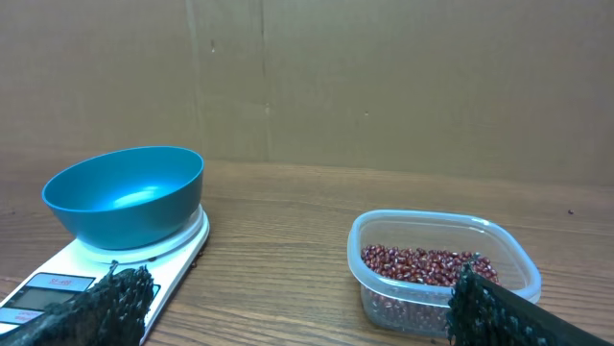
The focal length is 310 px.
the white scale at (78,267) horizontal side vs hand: Left
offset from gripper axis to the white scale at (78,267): 25cm to the left and 16cm down
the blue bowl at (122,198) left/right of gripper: Left
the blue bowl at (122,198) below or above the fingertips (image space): Above
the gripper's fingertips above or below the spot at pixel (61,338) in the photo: Above
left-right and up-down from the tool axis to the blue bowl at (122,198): 25cm to the left and 14cm down
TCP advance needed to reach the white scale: 19cm
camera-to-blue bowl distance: 42cm
